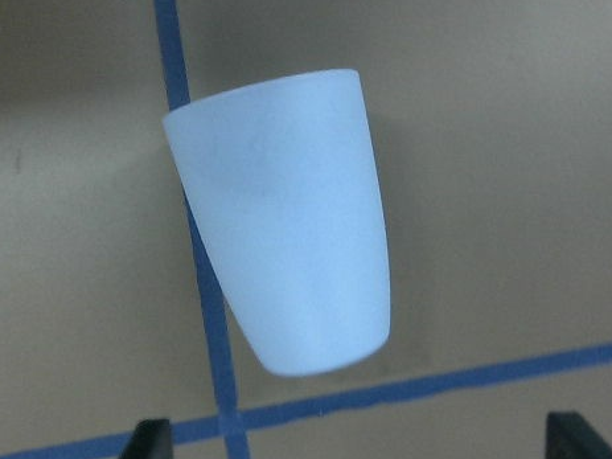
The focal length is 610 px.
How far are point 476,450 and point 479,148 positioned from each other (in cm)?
14.2

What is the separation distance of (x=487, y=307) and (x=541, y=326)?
1.11 inches

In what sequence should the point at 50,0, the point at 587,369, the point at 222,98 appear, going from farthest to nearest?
1. the point at 587,369
2. the point at 50,0
3. the point at 222,98

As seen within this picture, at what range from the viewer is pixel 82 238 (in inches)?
10.81

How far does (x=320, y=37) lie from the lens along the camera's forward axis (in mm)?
286

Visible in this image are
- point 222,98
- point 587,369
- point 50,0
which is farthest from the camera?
point 587,369

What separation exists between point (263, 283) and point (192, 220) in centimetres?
6.9

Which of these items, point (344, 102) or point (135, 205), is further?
point (135, 205)

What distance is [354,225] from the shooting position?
8.76 inches

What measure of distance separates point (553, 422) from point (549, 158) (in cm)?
18.3

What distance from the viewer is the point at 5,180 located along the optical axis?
27.2 centimetres

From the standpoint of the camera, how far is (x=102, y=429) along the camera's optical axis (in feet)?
0.899

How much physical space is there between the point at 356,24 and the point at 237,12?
0.056 meters

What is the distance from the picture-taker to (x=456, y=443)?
0.949 feet

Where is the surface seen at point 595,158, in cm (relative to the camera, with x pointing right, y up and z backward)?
(14.1, 3.5, -29.8)

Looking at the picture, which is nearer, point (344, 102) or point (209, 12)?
point (344, 102)

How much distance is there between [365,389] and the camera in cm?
28.6

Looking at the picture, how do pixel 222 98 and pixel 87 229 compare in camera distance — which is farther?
pixel 87 229

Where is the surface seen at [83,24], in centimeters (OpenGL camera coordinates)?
(-10.1, 9.3, -27.6)

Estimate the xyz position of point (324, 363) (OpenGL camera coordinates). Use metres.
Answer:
(0.007, -0.049, -0.229)

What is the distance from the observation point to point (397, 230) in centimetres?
28.8

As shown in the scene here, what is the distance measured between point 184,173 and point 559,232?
0.593 ft

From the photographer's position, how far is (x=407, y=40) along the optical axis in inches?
11.43
